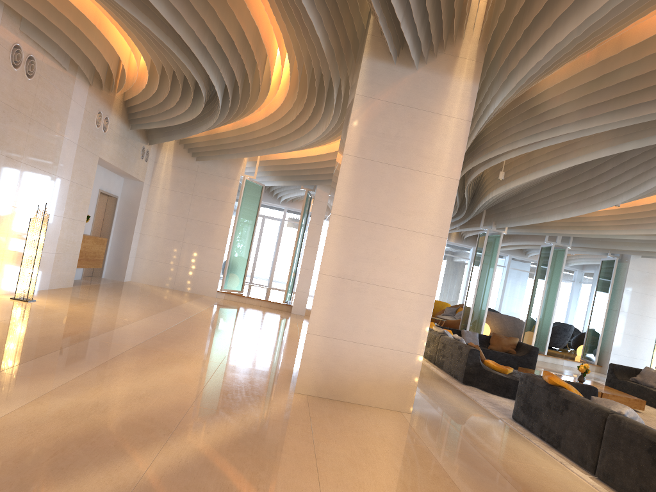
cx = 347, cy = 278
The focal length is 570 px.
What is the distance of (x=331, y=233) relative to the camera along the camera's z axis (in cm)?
582

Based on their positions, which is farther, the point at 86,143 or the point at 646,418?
the point at 86,143

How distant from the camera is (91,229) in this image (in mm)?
12941

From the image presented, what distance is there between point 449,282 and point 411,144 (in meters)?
18.2

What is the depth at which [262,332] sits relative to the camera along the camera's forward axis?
1009 cm

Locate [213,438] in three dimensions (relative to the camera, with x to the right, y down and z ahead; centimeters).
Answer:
(-93, 110, 391)

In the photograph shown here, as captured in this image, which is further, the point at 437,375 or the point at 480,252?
the point at 480,252

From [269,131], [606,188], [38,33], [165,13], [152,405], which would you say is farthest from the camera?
[269,131]

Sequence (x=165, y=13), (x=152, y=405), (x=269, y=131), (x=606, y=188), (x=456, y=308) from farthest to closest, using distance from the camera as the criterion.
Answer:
1. (x=456, y=308)
2. (x=269, y=131)
3. (x=606, y=188)
4. (x=165, y=13)
5. (x=152, y=405)

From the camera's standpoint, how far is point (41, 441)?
3.26 metres

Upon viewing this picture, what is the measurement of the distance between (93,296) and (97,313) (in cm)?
216

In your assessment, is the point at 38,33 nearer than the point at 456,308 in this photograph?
Yes

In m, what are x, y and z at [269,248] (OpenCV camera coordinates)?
(-3.15, -1.20, 22.86)

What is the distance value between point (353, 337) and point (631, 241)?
1187cm

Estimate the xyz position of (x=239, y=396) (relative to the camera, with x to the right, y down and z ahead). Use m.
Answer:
(-0.99, 1.08, 5.23)

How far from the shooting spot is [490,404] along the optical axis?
7.40 meters

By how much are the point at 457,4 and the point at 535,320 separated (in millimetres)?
12710

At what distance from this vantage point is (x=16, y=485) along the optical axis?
105 inches

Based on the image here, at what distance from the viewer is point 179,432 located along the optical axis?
12.7 ft

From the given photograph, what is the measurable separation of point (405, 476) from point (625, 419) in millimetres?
2024

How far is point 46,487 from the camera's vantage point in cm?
272

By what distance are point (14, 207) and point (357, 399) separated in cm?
592

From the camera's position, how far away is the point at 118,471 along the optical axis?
10.0 ft
